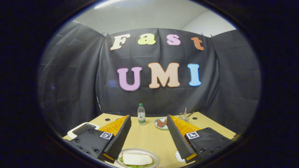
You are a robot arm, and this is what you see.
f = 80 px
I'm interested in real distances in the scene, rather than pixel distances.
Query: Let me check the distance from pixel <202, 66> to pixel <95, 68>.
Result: Approx. 143.7 cm.
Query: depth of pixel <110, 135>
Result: Approx. 5.9 cm.
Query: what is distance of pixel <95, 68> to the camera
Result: Approx. 78.7 cm.
